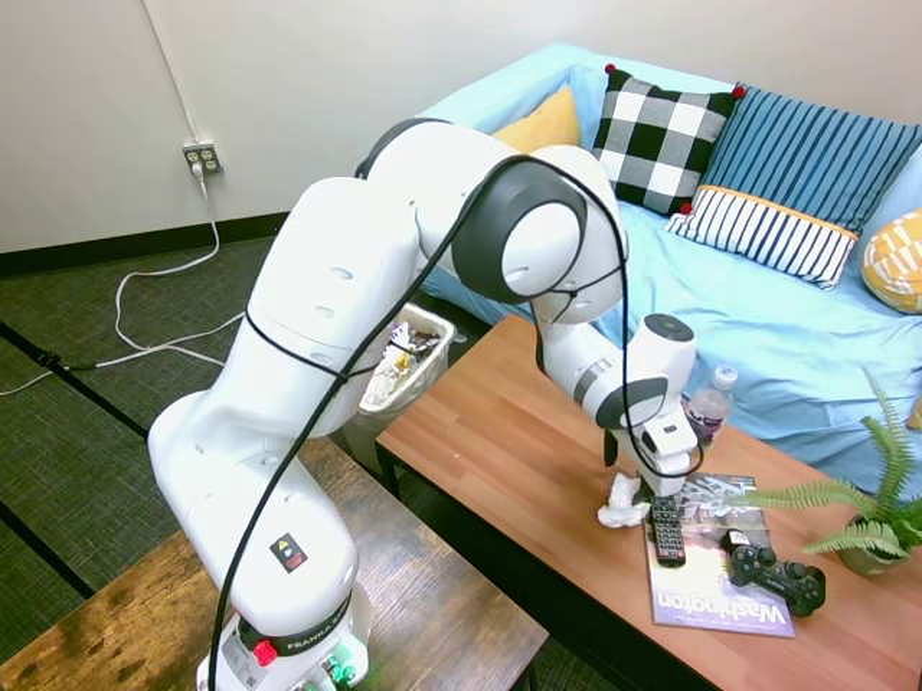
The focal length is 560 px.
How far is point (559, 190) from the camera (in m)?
0.384
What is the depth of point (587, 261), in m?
0.505
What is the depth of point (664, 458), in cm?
78.7
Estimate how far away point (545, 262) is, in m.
0.390
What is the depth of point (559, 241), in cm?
38.8
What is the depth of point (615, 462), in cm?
98.3
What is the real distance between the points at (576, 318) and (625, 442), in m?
0.392
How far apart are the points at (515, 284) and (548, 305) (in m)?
0.184
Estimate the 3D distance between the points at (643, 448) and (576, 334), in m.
0.218
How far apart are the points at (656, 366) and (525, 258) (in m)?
0.405
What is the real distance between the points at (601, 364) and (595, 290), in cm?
21.2
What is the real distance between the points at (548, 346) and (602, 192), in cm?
31.8
